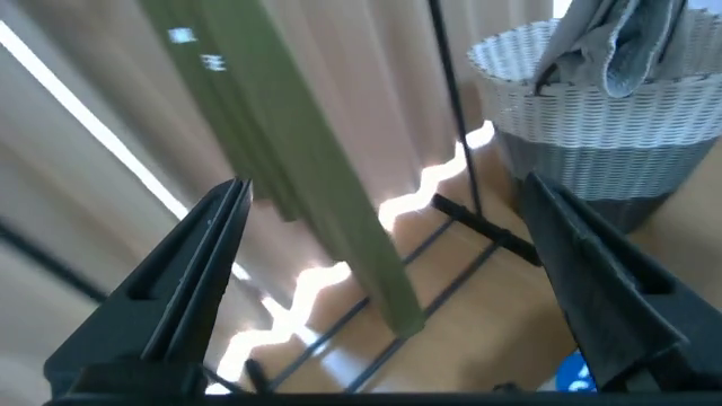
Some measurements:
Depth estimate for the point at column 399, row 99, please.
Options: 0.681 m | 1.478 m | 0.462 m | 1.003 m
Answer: 1.003 m
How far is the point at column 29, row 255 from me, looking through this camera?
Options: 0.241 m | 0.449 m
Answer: 0.449 m
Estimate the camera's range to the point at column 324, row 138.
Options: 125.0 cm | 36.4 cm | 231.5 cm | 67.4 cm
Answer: 36.4 cm
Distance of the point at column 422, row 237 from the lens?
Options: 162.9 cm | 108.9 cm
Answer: 108.9 cm
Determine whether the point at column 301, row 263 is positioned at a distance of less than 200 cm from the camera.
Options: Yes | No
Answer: Yes
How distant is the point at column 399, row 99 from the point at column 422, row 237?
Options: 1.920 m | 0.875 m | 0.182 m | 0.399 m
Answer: 0.399 m
